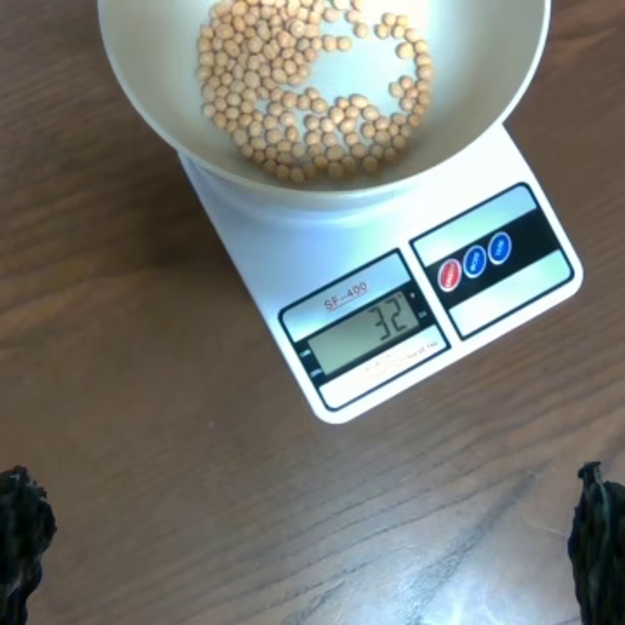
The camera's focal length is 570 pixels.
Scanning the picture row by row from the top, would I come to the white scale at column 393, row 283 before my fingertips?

yes

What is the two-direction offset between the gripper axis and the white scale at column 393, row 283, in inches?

right by 1.5 inches / down by 1.4 inches

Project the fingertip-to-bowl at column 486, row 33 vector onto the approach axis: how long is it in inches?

7.8 inches

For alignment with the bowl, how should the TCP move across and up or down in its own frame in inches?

right by 2.9 inches / up by 2.9 inches

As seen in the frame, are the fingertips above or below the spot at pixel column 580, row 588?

above

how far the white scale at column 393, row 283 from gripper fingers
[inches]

7.4 inches

